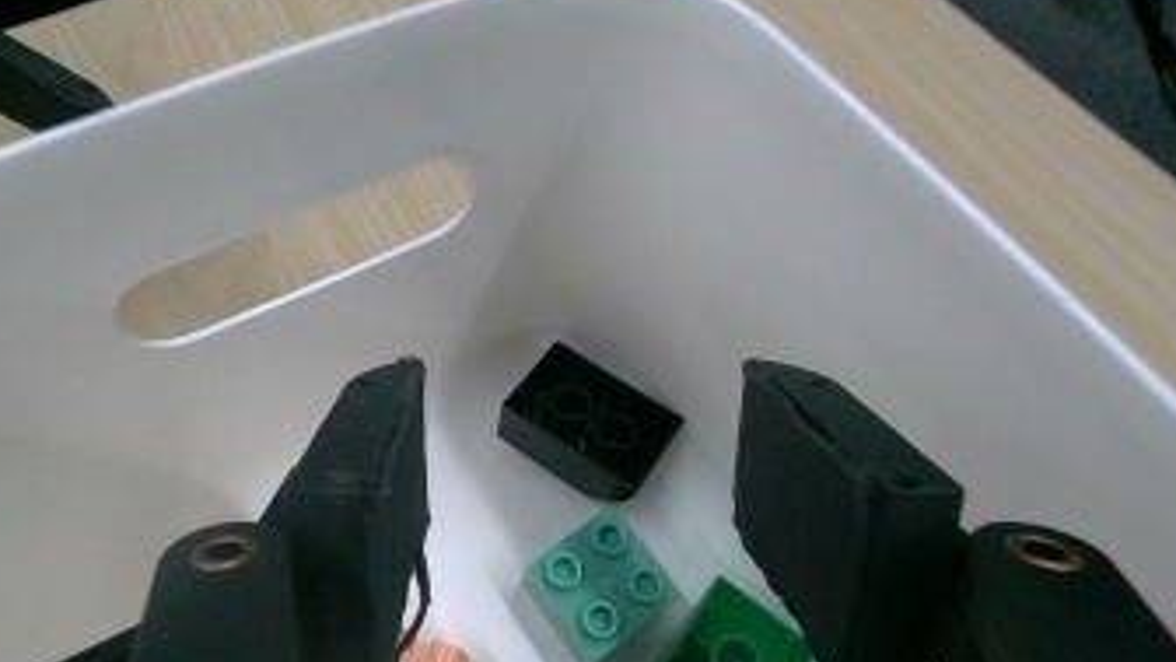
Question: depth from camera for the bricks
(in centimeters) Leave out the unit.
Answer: 20.6

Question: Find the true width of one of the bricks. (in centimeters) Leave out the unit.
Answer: 3.3

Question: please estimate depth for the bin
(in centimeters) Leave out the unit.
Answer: 13.2

